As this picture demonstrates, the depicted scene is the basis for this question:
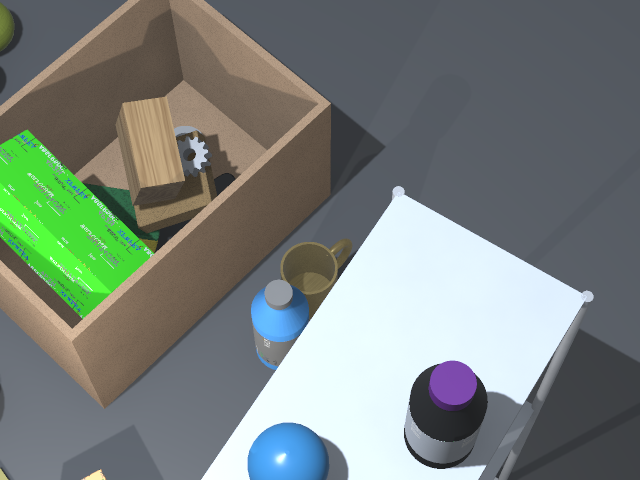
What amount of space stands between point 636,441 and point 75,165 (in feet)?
2.453

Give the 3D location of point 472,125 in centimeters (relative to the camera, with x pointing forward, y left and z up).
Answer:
(169.5, -19.4, 14.5)

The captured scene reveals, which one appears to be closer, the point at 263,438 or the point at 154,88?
the point at 263,438

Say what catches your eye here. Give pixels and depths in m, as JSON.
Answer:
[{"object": "mug", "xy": [314, 269], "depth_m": 1.596}, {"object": "ball", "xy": [288, 454], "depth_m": 0.894}]

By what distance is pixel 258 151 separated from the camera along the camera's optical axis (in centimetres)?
167.7

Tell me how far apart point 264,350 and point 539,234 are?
37.5 cm

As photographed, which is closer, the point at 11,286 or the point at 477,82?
the point at 11,286

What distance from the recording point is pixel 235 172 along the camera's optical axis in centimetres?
166.4

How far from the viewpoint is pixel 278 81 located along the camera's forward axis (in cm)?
149.3

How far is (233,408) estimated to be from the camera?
5.045 feet

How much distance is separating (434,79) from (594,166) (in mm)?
233

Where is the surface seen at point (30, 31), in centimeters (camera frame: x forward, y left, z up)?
(175.7, 38.1, 27.4)

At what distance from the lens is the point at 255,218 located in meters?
1.508

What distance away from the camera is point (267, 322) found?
144.9 centimetres

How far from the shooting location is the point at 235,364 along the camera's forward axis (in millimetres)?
1560

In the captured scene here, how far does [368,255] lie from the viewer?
3.339 ft

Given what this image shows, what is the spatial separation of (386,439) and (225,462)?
11.6cm

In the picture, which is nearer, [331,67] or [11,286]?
[11,286]
